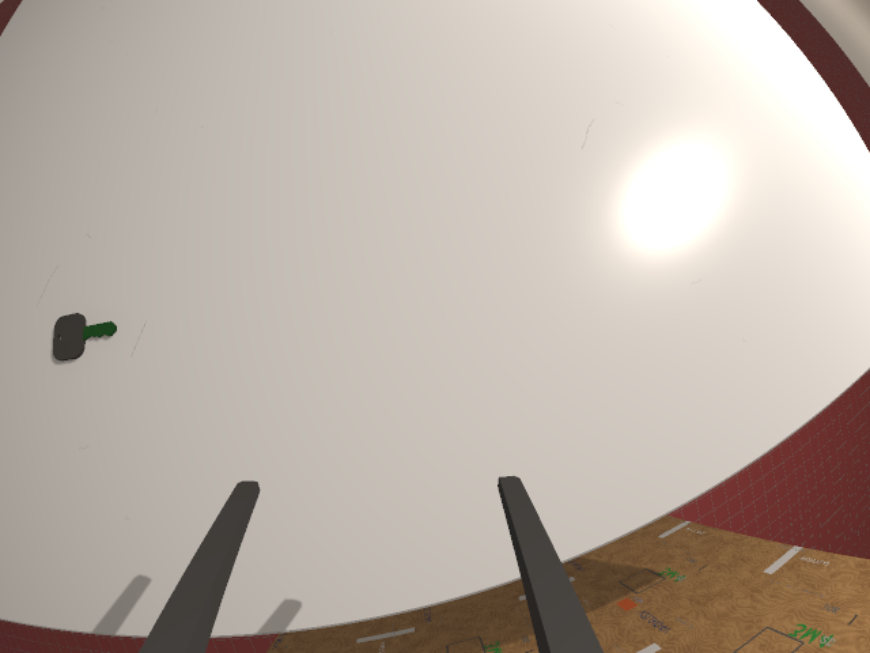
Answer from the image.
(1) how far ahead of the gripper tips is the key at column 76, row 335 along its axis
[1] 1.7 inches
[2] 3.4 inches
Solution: [2] 3.4 inches
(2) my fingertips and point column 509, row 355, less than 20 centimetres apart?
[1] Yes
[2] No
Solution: [1] Yes
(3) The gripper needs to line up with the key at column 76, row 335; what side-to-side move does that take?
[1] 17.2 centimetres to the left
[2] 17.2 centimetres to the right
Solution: [1] 17.2 centimetres to the left
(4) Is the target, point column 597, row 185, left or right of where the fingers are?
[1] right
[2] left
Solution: [1] right
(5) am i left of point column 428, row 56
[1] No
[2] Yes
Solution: [2] Yes
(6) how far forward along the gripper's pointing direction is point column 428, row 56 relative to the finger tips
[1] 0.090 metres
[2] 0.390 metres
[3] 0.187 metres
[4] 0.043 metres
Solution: [3] 0.187 metres
